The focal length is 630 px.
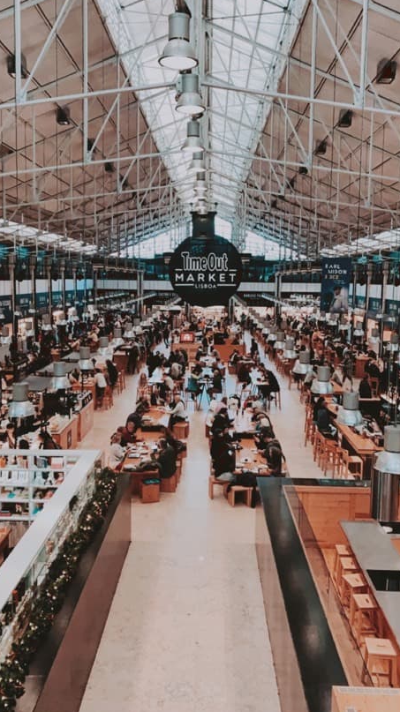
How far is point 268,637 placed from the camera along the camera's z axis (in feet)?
23.2

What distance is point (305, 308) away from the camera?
44994 mm

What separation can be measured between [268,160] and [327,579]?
871 cm

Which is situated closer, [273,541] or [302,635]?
[302,635]

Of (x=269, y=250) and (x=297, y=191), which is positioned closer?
(x=297, y=191)

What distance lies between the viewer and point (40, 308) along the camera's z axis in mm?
32357

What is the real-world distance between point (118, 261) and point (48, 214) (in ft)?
27.4

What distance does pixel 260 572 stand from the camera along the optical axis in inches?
337

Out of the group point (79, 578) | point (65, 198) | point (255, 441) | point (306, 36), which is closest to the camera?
point (79, 578)

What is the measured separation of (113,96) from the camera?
45.7 ft

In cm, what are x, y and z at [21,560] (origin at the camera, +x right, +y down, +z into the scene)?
(-153, 176, 546)

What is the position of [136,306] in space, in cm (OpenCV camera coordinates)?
(-426, -332, 4243)

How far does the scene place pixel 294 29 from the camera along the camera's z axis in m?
10.4

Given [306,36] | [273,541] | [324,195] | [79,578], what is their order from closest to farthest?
[79,578], [273,541], [306,36], [324,195]

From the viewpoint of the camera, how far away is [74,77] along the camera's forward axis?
11.0m

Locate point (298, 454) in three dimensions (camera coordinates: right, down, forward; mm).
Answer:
(2189, 2187, 14089)

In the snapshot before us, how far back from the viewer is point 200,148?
874 cm

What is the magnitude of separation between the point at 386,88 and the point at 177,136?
12519 millimetres

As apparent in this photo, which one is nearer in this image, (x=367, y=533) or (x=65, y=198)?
(x=367, y=533)

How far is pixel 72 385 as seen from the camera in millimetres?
18277

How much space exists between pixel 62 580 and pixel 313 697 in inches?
100

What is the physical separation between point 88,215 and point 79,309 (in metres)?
22.8

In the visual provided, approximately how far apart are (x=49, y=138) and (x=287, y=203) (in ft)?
52.0
